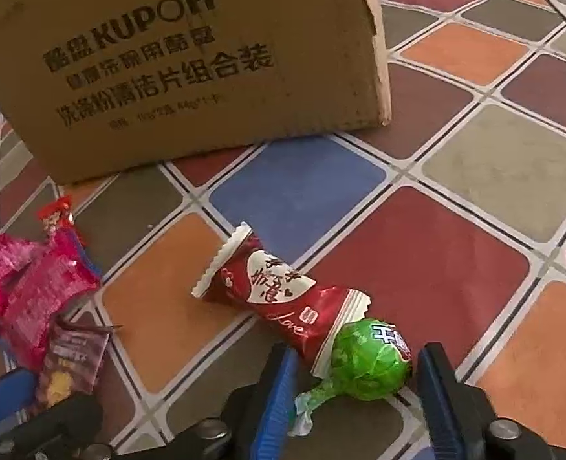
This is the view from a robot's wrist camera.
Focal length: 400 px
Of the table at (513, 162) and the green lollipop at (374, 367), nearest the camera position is the green lollipop.
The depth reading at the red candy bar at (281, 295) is 13.3 cm.
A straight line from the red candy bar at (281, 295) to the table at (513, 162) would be 12.0 cm long.
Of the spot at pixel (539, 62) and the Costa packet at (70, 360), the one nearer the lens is the Costa packet at (70, 360).
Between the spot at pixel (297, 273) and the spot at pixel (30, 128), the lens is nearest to the spot at pixel (297, 273).
